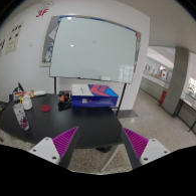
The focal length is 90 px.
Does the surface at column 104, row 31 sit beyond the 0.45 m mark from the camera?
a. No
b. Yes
b.
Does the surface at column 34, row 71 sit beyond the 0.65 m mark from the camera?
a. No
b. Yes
b.
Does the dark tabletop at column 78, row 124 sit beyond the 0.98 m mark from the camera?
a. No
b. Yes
a.
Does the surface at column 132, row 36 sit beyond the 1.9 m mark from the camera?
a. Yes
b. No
b.
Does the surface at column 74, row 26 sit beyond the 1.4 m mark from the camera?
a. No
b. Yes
a.
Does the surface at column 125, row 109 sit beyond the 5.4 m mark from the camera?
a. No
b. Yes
a.
